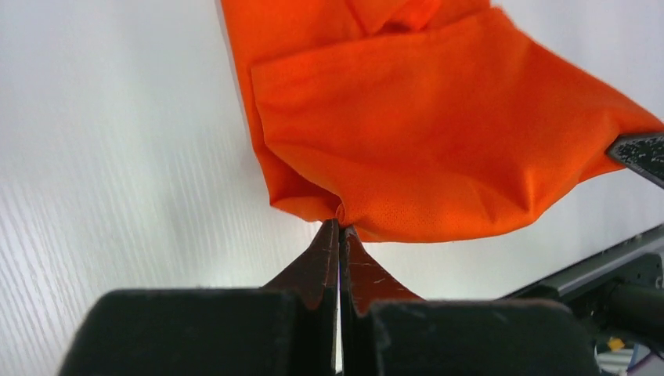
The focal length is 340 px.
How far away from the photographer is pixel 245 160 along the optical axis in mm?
232

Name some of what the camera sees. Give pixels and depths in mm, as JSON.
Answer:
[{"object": "cloth", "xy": [438, 141], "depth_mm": 237}]

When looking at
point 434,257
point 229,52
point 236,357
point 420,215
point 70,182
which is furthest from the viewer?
point 434,257

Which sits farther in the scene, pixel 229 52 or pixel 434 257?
pixel 434 257

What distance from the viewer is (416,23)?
25.4 centimetres

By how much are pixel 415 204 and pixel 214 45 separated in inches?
6.52

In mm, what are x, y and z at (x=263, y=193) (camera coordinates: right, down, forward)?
(-52, 4, 238)

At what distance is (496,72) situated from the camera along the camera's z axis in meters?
0.256

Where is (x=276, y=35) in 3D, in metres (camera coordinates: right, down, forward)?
(-0.042, -0.103, 0.227)

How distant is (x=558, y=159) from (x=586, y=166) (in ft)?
0.070

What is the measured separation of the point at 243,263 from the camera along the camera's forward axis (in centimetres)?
23.6

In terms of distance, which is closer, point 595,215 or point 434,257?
point 434,257

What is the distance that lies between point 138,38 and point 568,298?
44.9 cm

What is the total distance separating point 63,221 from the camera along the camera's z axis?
7.68 inches

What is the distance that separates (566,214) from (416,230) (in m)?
0.287

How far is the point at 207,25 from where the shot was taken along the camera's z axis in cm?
21.8

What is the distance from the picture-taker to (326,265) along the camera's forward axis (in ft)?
0.313

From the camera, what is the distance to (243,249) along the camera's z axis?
0.772ft
